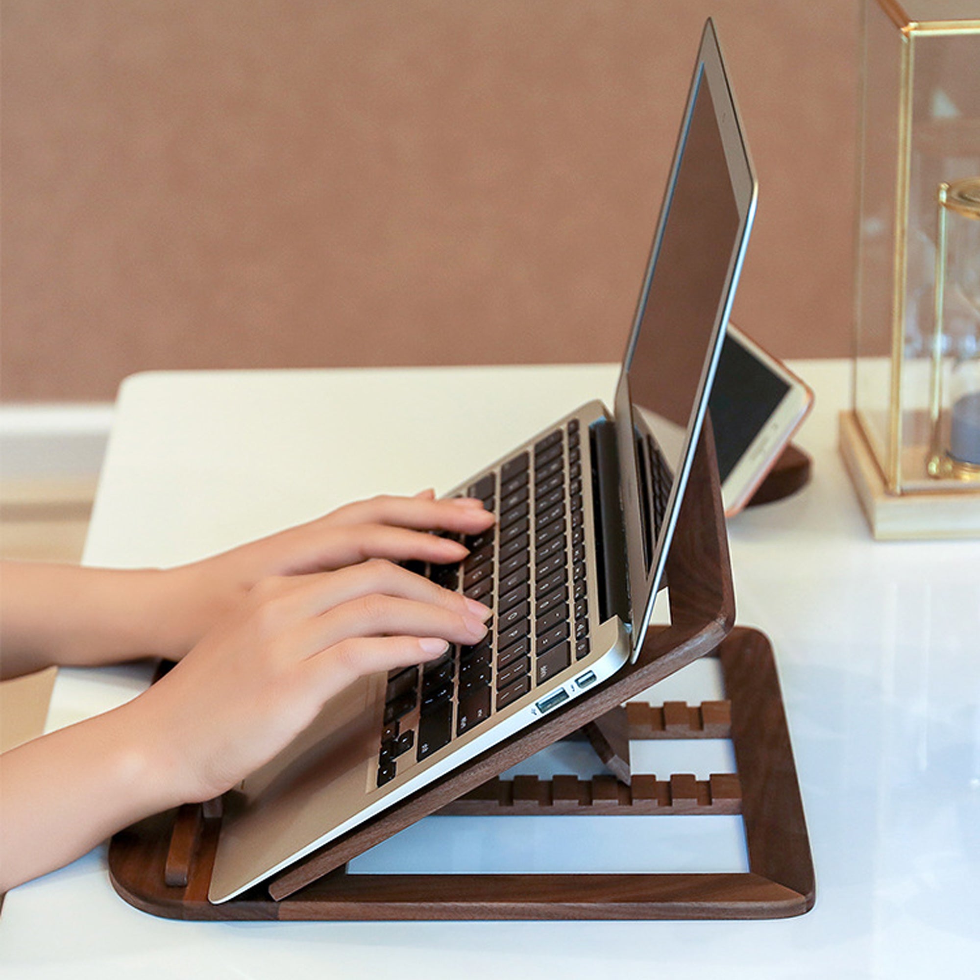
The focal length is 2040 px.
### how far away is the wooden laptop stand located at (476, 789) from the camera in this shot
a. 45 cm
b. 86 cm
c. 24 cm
b. 86 cm

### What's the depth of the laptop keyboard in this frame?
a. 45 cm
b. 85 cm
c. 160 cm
b. 85 cm

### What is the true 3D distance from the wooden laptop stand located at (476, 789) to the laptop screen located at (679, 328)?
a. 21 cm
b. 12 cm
a. 21 cm

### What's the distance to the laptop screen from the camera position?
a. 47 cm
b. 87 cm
b. 87 cm

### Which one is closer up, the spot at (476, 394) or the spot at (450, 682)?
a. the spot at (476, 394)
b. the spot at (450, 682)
b. the spot at (450, 682)

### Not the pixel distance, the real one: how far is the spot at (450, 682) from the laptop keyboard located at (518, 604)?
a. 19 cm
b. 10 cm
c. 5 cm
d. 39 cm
c. 5 cm

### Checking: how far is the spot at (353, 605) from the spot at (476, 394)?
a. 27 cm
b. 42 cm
b. 42 cm

